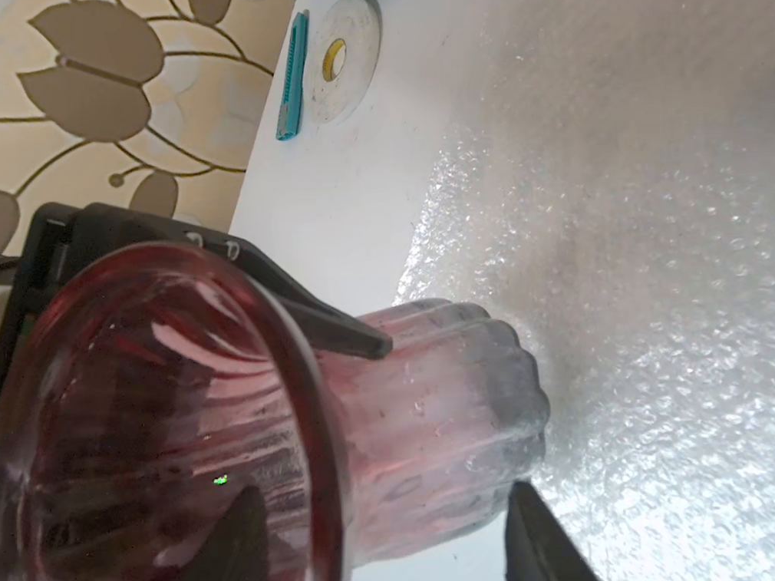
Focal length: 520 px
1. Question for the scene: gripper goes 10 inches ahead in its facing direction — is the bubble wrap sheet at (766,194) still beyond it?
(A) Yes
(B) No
(B)
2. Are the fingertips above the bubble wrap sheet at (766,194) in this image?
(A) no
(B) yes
(A)
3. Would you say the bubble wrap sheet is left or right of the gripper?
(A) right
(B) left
(A)
